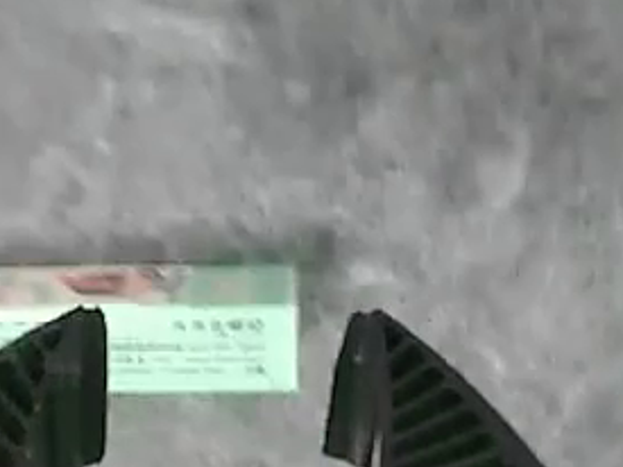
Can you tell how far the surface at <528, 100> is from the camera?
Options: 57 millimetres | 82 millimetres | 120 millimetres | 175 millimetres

175 millimetres

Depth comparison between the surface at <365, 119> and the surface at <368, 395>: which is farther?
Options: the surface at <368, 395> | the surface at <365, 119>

the surface at <365, 119>

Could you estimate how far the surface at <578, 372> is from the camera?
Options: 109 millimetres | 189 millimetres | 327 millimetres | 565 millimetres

189 millimetres

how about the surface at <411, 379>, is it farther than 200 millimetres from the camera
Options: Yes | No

No

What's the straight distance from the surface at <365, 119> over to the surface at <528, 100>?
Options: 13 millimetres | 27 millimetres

27 millimetres

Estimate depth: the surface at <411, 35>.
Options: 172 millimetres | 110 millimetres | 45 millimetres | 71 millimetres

172 millimetres

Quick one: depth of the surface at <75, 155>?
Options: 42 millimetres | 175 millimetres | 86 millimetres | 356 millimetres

175 millimetres

